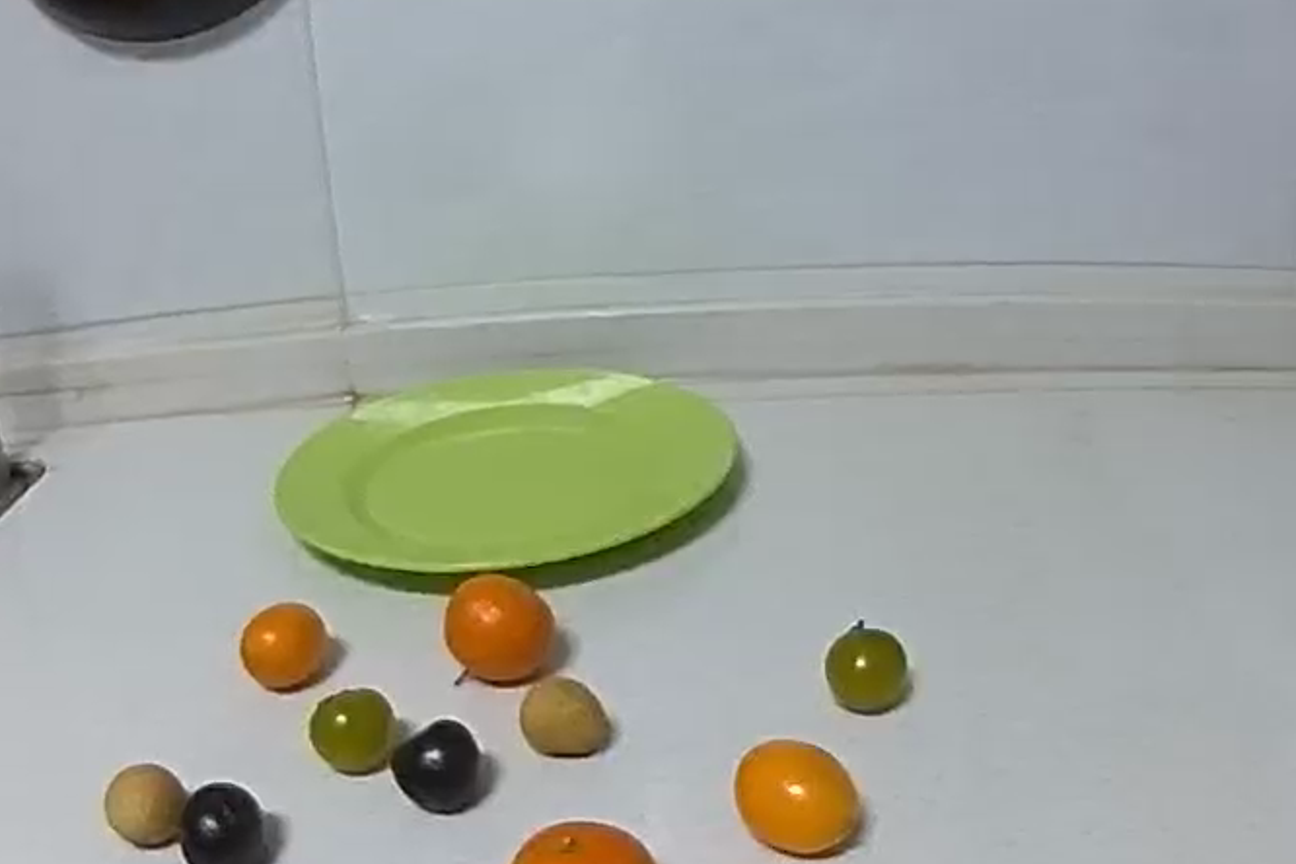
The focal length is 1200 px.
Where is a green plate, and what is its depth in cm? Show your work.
Position in the image: (530, 468)
Edges: (276, 487), (736, 457)
Apparent size = sqrt((736 - 276)**2 + (487 - 457)**2) = 461 px
True size ~ 21.8 cm
Depth = focal length * true size / apparent size = 1200 * 21.8 / 461 = 56.7 cm
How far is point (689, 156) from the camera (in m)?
0.64
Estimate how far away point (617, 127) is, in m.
0.64
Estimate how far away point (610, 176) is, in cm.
65.0
